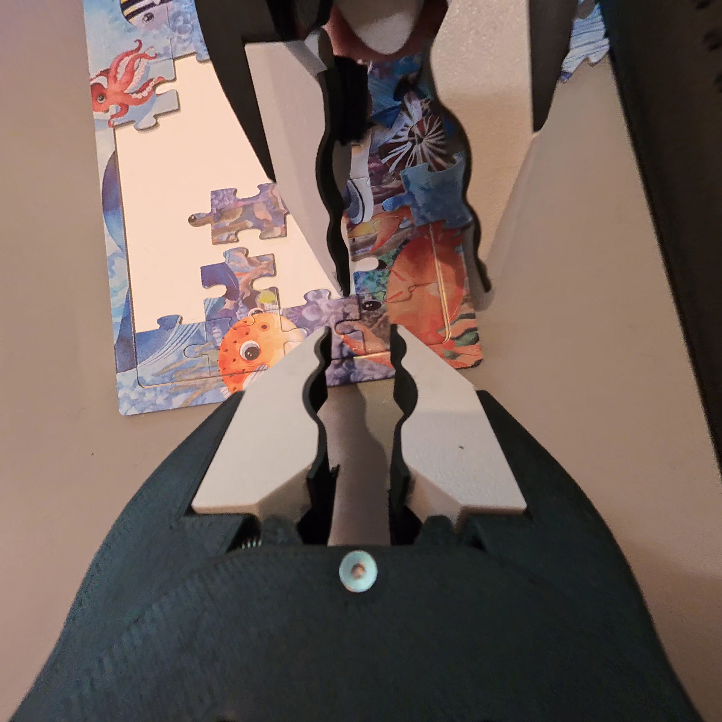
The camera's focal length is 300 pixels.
Query: Please determine how far apart the jigsaw puzzle at (x=164, y=242) and the desk at (x=47, y=273) are. [cm] A rough figure will do.
Result: 8 centimeters
Query: So how far away from us is the jigsaw puzzle at (x=164, y=242) in this picture, in cm? A rough figure will do.
Result: 19 centimeters
Query: What distance separates the desk at (x=47, y=273) from the camera, in cm? A rough figure will do.
Result: 20 centimeters
Query: The surface at (x=85, y=390) is how far from the camera, in cm? A rough figure will do.
Result: 19 centimeters
Query: Depth of the surface at (x=518, y=338) from the viewer, in cm? A rough figure will do.
Result: 16 centimeters
Query: camera distance: the surface at (x=432, y=501) less than the surface at (x=13, y=205)?
Result: Yep
Query: At what distance from the camera does the surface at (x=3, y=114) appear, in cm? A rough figure will do.
Result: 21 centimeters
